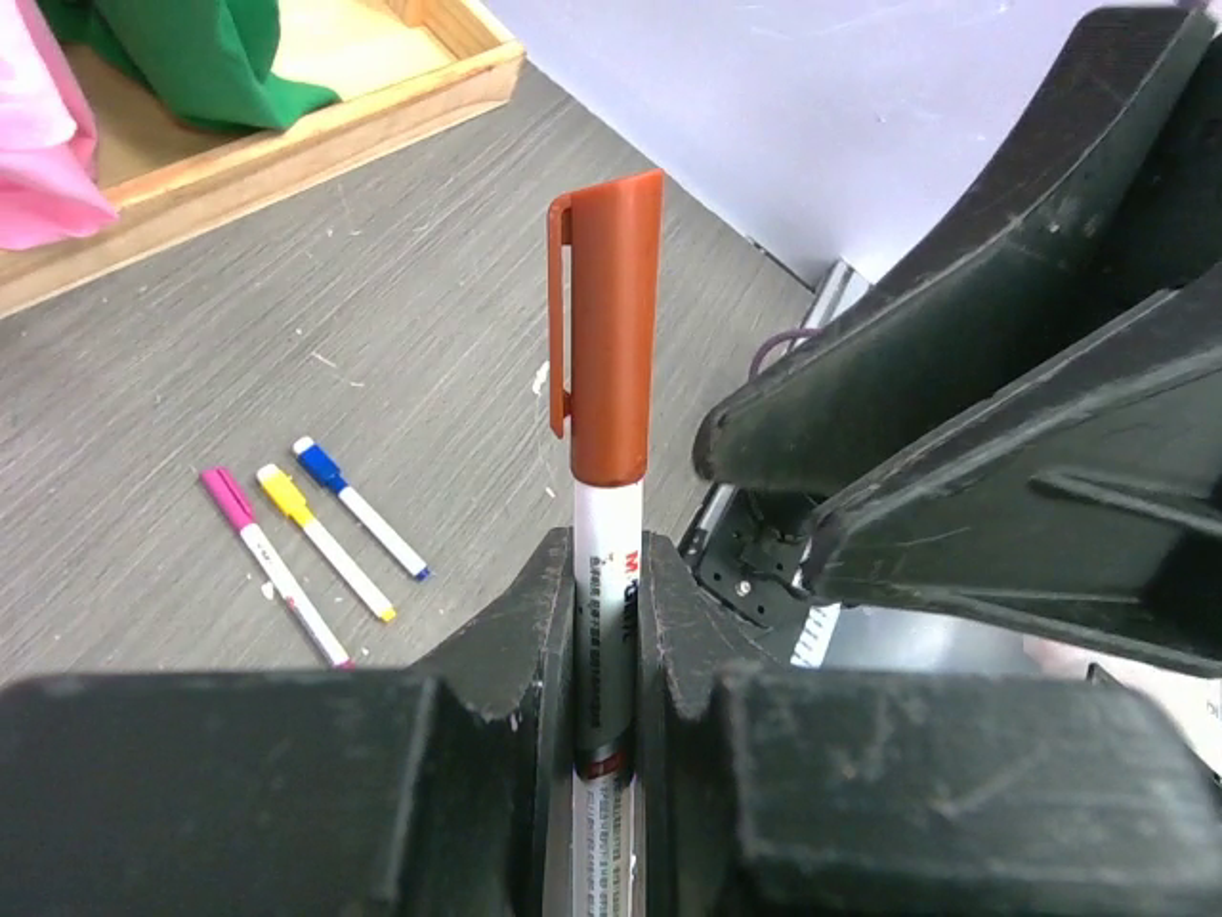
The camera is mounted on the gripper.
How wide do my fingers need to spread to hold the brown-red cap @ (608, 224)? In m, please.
0.014m
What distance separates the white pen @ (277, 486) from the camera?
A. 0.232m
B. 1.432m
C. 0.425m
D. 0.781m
C
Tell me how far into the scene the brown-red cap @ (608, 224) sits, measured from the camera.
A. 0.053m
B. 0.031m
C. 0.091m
C
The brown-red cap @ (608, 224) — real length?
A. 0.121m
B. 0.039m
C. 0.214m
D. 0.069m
B
